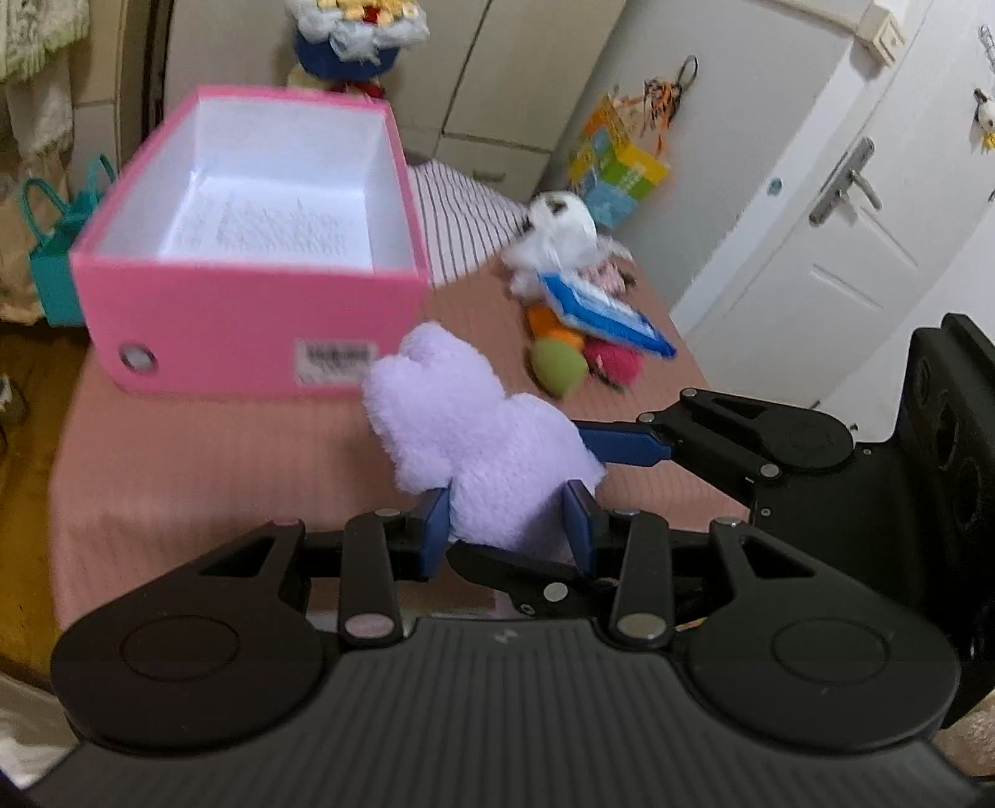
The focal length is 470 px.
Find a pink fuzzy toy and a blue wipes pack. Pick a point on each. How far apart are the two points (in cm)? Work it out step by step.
Pink fuzzy toy: pixel (616, 367), depth ≈ 38.8 cm
Blue wipes pack: pixel (604, 314), depth ≈ 36.6 cm
Gap in the image plane ≈ 4.5 cm
Depth gap = 38.8 − 36.6 = 2.2 cm
Distance = √(gap in the image plane² + depth gap²) = √(4.5² + 2.2²) = 5.0 cm
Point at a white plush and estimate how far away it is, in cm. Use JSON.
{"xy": [560, 230], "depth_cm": 40.8}
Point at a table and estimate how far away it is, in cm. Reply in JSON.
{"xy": [187, 460], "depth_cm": 22.5}
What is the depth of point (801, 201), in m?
0.678
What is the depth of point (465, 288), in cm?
41.9
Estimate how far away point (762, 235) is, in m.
0.735
